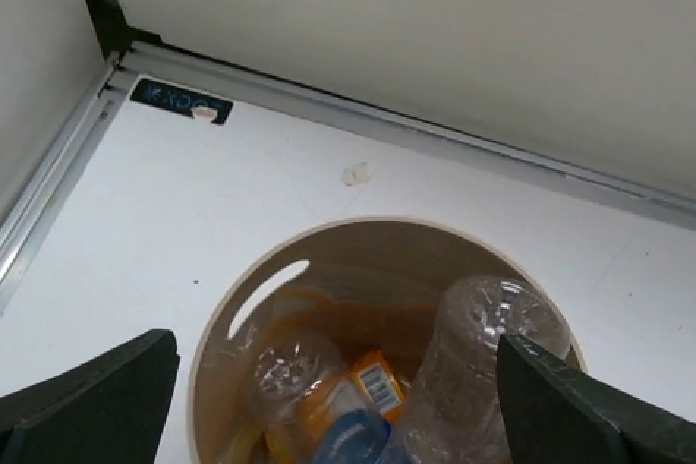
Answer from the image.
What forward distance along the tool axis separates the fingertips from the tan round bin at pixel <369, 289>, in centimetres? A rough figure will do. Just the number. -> 14
